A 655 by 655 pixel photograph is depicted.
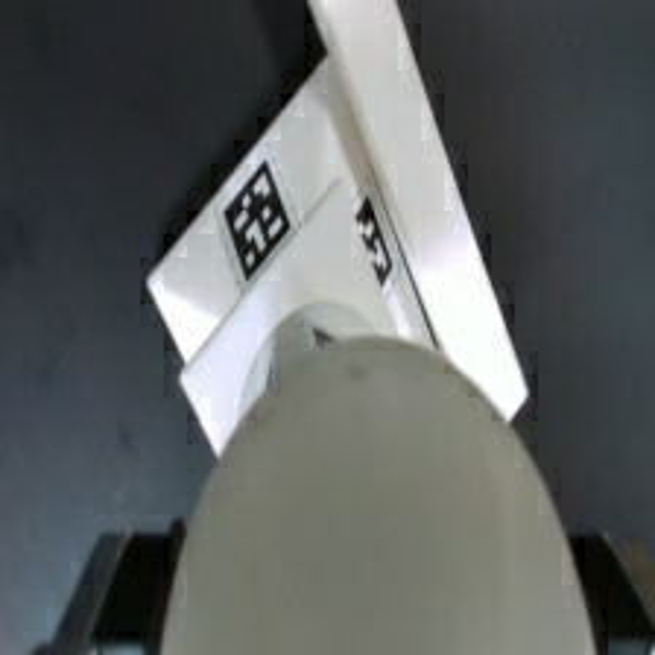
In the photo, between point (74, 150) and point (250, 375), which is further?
point (74, 150)

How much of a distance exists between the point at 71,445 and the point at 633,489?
26.3 centimetres

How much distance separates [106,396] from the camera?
0.192 m

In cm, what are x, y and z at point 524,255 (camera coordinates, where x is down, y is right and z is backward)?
(-1.7, 8.6, -20.7)

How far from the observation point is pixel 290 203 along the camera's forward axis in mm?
169

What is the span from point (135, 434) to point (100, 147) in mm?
67

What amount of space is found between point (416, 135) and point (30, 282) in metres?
0.151

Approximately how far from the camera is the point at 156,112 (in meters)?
0.178

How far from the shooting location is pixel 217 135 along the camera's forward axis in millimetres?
182

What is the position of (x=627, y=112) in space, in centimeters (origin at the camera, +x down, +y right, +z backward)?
(-5.2, 13.0, -20.3)

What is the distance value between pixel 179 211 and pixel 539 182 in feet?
0.501

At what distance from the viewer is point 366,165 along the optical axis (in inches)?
7.07

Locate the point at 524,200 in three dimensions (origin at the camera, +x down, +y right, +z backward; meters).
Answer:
(-0.030, 0.084, -0.203)

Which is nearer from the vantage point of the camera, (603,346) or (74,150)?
(74,150)

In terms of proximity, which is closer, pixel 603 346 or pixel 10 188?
pixel 10 188

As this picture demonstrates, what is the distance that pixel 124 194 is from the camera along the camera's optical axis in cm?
18.1

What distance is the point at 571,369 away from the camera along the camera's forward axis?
0.715ft

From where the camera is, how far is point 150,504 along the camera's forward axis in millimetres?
201

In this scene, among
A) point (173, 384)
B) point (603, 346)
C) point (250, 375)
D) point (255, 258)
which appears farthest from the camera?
point (603, 346)

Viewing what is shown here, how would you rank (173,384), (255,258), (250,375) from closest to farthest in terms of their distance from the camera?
(250,375)
(255,258)
(173,384)

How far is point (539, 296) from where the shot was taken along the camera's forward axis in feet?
0.690

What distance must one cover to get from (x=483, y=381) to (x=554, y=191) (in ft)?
0.211

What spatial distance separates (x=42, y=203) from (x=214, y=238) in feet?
0.221
